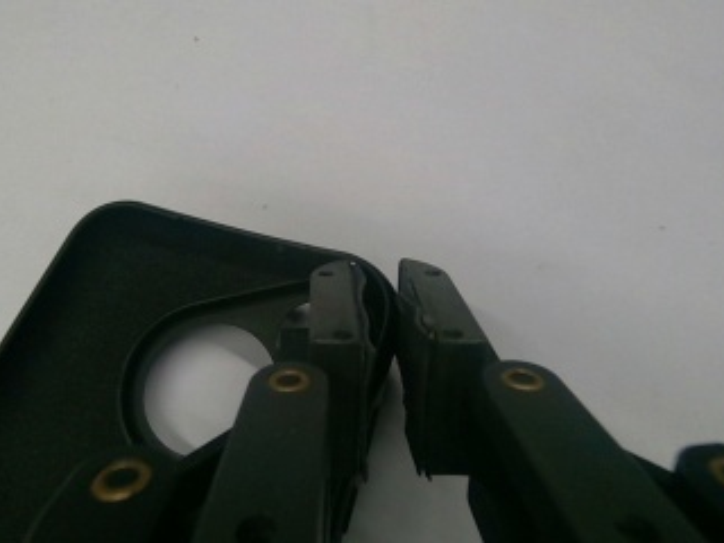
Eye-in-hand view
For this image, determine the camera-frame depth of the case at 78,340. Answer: 88 millimeters
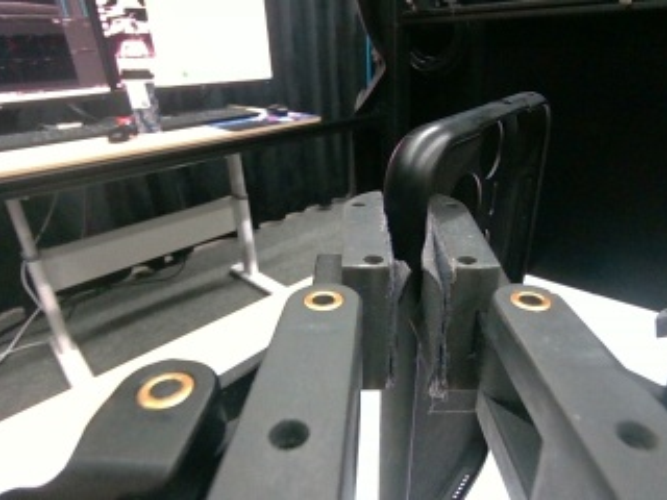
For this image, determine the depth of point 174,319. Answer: 1823 millimeters
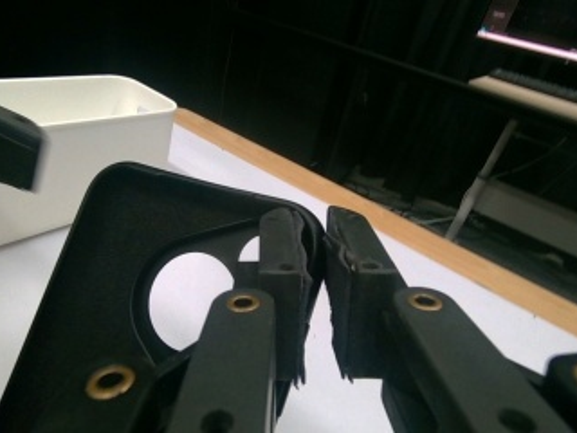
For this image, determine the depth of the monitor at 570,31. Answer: 1287 millimeters
